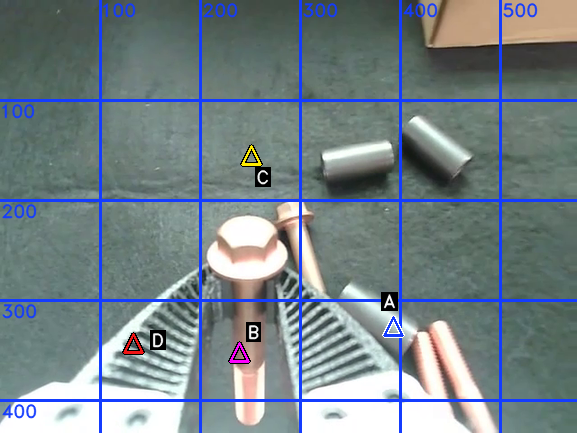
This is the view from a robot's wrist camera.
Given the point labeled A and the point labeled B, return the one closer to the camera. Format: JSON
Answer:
{"estimate": "point labeled B"}
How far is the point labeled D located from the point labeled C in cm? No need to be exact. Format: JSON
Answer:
{"estimate_cm": 15}
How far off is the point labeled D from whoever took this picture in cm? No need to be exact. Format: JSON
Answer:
{"estimate_cm": 9}
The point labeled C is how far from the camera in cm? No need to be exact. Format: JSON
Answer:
{"estimate_cm": 23}
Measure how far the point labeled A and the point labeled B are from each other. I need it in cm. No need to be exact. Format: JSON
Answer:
{"estimate_cm": 8}
